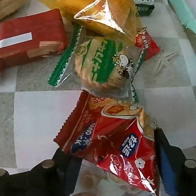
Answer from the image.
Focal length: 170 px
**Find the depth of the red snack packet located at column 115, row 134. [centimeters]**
9.3 cm

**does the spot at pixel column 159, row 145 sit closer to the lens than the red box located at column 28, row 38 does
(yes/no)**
yes

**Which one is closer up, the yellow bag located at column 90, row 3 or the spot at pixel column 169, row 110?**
the yellow bag located at column 90, row 3

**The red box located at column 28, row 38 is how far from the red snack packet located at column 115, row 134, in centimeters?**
10.7 cm

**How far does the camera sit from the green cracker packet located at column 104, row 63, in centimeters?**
13.8 cm

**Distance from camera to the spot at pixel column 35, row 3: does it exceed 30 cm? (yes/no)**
no

